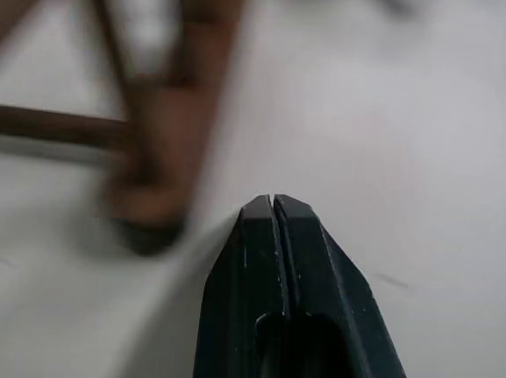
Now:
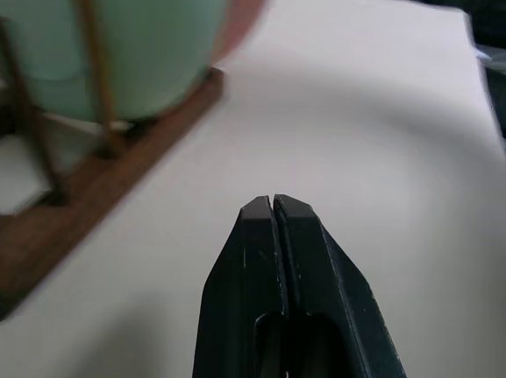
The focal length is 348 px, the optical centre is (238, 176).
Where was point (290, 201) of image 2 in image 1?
on the gripper
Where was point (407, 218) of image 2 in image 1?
[488, 74]
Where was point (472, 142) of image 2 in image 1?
out of view
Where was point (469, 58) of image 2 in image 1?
out of view
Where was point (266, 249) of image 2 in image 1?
on the gripper
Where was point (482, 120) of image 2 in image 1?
out of view
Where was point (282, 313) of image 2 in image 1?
on the gripper
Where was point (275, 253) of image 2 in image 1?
on the gripper
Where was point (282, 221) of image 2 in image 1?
on the gripper
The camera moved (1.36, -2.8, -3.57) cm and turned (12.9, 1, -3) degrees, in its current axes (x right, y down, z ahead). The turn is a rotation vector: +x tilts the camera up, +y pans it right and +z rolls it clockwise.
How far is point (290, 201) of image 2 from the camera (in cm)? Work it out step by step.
Match in image 1: it moves with the camera, so can't triangulate
Depth by eye ≈ 9.0 cm
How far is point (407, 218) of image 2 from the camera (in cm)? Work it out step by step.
Match in image 1: (488, 74)
Lens distortion: small
Corrected for the turn = (488, 74) rotated by (-12.9, -1, 3) degrees = (473, 168)
Disparity in x = 473 - 407 = 66 px
Pixels from centre = 473 - 238 = 235 px
Depth = (focal length × move right - pixels from centre × move ahead) / disparity = (348 × 1.36 - 235 × (-3.57)) / 66 = (473.28 - (-838.95)) / 66 = 1312.23 / 66 = 19.9 cm
